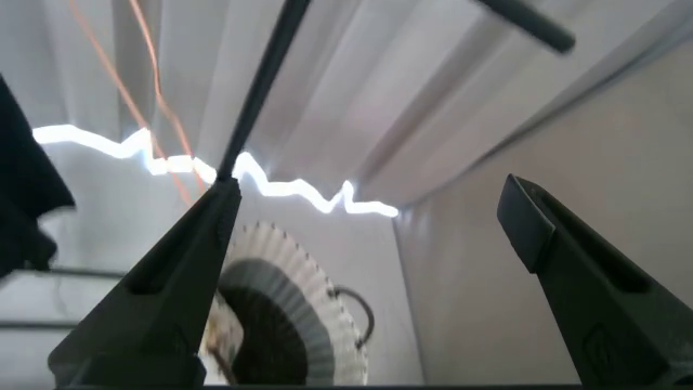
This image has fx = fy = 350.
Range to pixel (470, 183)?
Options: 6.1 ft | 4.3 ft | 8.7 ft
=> 4.3 ft
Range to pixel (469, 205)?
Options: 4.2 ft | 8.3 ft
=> 4.2 ft
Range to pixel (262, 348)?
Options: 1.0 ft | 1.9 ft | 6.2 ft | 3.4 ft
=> 3.4 ft
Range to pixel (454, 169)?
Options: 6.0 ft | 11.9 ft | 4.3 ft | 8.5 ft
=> 4.3 ft
